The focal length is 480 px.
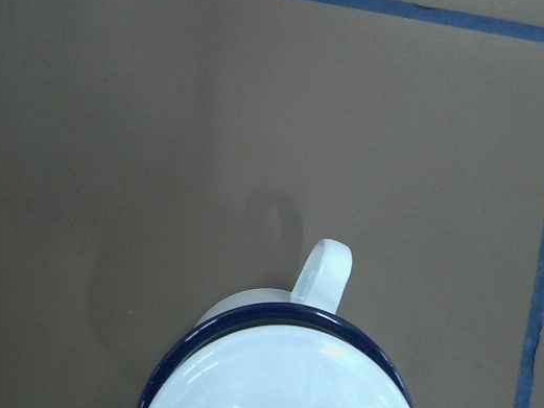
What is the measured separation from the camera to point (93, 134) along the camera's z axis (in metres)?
0.286

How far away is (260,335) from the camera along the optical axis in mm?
173

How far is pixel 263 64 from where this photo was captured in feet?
0.963

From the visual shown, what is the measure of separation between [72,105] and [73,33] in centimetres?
4.4

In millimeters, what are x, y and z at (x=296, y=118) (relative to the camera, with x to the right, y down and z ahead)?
(14, -52, 293)

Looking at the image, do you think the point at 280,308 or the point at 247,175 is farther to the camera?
the point at 247,175

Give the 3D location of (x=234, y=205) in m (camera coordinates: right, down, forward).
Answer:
(-0.023, 0.001, 0.289)

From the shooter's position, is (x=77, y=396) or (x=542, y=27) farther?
(x=542, y=27)

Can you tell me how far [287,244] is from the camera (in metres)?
0.290

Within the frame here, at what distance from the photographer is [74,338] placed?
0.281m

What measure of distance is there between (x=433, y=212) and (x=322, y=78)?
10.5 centimetres

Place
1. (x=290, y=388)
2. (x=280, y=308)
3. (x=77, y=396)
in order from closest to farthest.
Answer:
(x=290, y=388)
(x=280, y=308)
(x=77, y=396)

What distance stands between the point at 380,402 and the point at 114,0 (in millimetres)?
262

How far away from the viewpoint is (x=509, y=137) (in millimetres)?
300

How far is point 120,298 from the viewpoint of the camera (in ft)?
0.929

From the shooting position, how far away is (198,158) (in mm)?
289

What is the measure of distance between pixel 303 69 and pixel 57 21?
150 millimetres

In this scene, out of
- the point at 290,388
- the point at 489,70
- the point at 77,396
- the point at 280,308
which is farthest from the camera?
the point at 489,70

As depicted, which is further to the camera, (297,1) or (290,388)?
(297,1)

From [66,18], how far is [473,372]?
0.324 meters

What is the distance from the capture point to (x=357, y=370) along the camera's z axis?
173 mm

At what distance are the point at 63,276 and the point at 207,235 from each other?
88mm

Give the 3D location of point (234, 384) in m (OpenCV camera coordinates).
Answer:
(-0.013, 0.063, 0.169)
